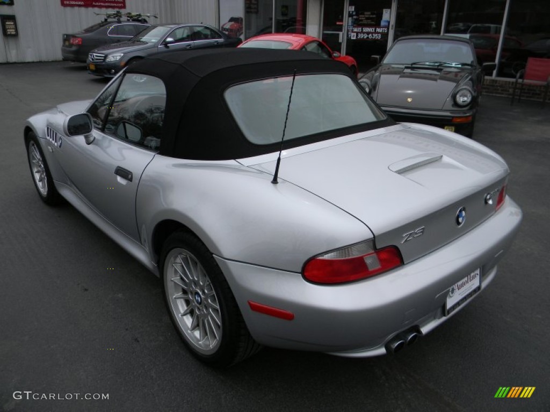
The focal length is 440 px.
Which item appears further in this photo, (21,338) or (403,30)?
(403,30)

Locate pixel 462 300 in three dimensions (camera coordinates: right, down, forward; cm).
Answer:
(94, 47, 221)

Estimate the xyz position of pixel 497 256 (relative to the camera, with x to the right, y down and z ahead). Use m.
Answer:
(1.19, 0.27, 2.36)

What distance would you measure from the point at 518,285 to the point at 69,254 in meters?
3.39

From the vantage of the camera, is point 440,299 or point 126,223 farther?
point 126,223

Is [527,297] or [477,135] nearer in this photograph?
[527,297]

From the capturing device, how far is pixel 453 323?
274cm

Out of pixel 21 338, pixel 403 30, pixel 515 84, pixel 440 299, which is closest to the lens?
pixel 440 299

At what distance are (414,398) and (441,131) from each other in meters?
1.87

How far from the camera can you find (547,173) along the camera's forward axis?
5633 mm

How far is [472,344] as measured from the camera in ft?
8.41

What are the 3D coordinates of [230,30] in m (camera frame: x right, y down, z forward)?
(-1.81, -7.09, 17.88)

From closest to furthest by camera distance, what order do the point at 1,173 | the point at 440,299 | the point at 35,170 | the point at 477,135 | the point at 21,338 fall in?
the point at 440,299, the point at 21,338, the point at 35,170, the point at 1,173, the point at 477,135

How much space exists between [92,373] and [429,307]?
173 centimetres

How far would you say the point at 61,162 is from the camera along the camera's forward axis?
3658 mm

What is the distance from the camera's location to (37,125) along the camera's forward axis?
13.4ft

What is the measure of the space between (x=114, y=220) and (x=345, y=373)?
1.79 m

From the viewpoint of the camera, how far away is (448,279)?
200 centimetres

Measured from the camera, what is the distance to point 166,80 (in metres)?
2.61

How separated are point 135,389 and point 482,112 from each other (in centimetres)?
944

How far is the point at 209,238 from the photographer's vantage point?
2020mm

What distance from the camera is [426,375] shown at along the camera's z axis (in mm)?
2328

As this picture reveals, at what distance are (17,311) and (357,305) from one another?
223 centimetres
